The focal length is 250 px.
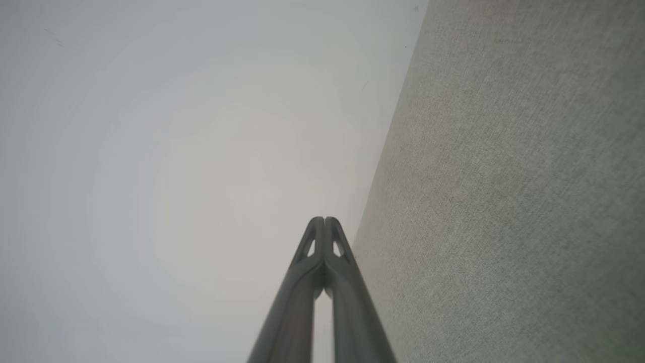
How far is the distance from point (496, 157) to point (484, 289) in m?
0.08

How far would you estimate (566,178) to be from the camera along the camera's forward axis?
0.377 ft

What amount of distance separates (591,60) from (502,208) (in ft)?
0.28

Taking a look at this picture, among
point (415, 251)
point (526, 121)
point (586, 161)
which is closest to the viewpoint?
point (586, 161)

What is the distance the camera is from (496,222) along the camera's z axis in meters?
0.15

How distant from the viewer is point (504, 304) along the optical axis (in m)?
0.14

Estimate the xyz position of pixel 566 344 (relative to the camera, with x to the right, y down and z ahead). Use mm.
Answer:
(111, 74, 108)

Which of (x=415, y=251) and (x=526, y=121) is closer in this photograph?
(x=526, y=121)

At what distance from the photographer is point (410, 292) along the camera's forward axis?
0.787 feet

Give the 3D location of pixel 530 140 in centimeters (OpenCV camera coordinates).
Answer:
(11.5, -2.3, 13.5)

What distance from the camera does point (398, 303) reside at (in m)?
0.26

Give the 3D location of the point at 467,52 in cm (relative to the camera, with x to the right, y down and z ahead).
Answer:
(11.6, -10.3, 19.5)

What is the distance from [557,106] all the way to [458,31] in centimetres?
12.8

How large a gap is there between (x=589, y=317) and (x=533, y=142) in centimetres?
8.6

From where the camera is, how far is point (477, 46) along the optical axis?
0.18 metres

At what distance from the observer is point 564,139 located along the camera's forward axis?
11.7cm

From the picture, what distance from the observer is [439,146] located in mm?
218

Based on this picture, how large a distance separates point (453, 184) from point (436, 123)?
0.215 ft

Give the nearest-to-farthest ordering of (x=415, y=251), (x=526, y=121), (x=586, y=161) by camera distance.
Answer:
(x=586, y=161) < (x=526, y=121) < (x=415, y=251)

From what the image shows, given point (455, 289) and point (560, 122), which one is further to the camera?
point (455, 289)

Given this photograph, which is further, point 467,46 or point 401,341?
point 401,341

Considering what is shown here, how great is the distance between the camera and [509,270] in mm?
140

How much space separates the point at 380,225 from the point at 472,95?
199mm
